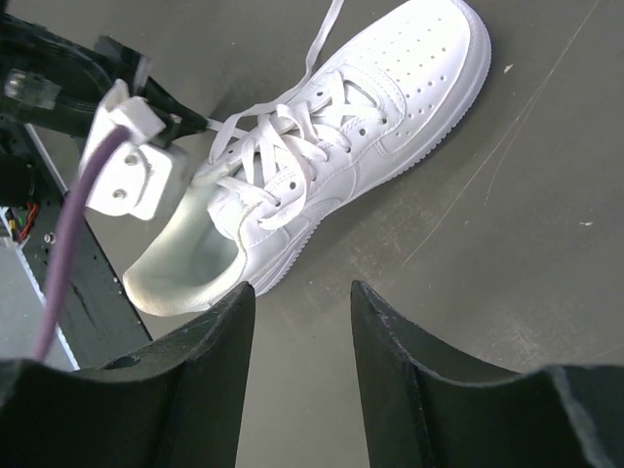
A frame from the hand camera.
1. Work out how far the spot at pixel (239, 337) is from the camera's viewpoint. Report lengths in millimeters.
111mm
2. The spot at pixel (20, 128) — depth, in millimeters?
472mm
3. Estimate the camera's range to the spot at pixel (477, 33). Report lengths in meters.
0.222m
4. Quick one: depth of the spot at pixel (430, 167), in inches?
10.9in
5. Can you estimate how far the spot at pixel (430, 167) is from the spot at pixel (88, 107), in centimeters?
22.9cm
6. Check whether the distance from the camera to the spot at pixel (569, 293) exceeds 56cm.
No
